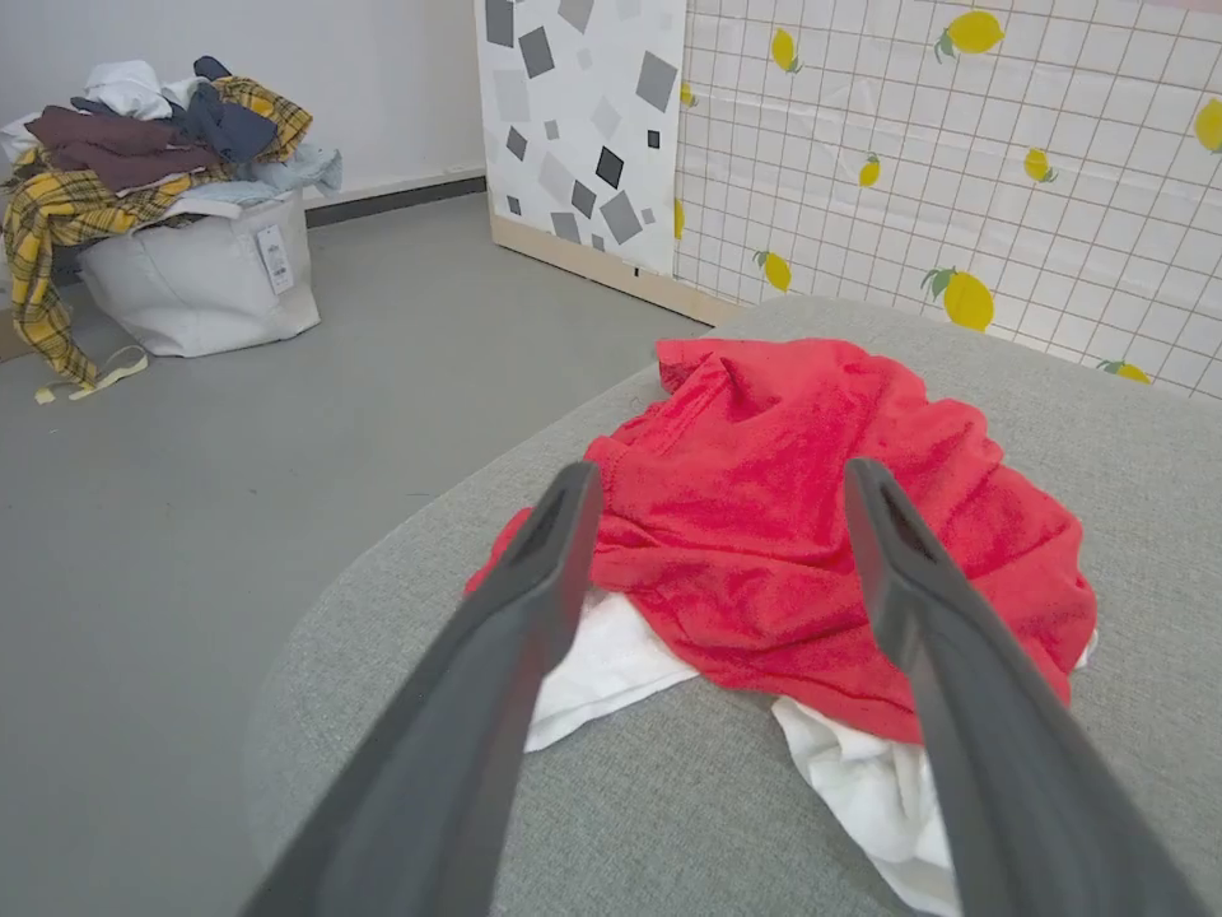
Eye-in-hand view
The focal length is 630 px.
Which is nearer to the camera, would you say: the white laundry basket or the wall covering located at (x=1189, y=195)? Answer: the wall covering
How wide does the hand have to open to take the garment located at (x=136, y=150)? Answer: about 106 millimeters
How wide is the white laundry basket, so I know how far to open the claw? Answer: about 221 millimeters
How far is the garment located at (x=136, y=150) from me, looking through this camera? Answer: about 887 millimeters
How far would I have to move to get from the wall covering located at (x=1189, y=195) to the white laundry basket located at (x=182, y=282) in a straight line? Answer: about 1492 millimeters
